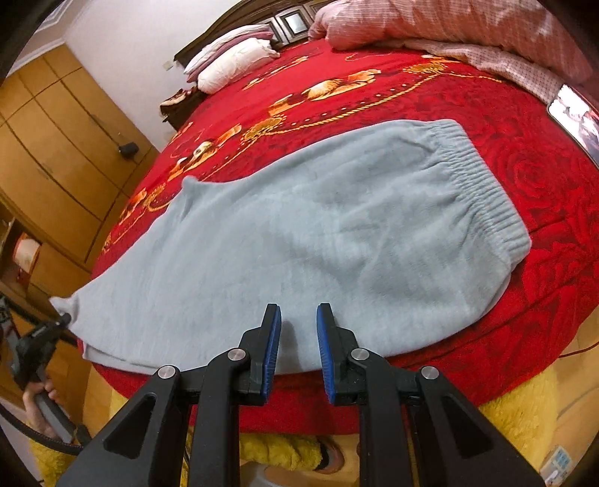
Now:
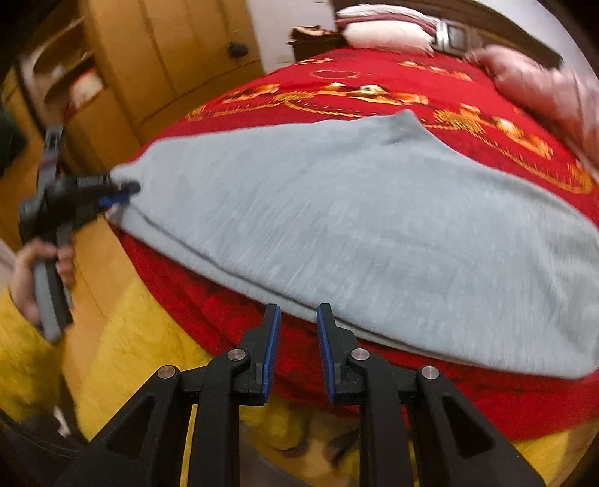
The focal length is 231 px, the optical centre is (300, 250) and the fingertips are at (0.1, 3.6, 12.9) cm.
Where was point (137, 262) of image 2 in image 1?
[107, 378]
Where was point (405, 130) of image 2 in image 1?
[188, 198]
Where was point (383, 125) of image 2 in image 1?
[180, 201]
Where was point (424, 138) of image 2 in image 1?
[203, 191]
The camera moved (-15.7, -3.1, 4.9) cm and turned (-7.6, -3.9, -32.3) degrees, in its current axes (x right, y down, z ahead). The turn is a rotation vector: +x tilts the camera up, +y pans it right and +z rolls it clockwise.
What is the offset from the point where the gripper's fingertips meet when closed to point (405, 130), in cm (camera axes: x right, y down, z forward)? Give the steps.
Same point in image 1: (188, 198)
Lens distortion: too large to triangulate
Estimated depth ≈ 19.1 cm
Right of the camera ≈ 10.5 cm
Down from the camera ≈ -12.0 cm
From the fingertips = (right, down, depth) - fingertips = (10.5, -12.0, 19.1) - (0.1, 3.6, 12.9) = (10.4, -15.6, 6.2) cm
Is that point where the fingertips would close? no
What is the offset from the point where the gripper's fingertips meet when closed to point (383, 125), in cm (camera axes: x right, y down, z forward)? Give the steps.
Same point in image 1: (180, 201)
Lens distortion: too large to triangulate
Estimated depth ≈ 20.0 cm
Right of the camera ≈ 8.5 cm
Down from the camera ≈ -12.8 cm
From the fingertips = (right, down, depth) - fingertips = (8.5, -12.8, 20.0) - (0.1, 3.6, 12.9) = (8.4, -16.4, 7.1) cm
Is that point where the fingertips would close? no
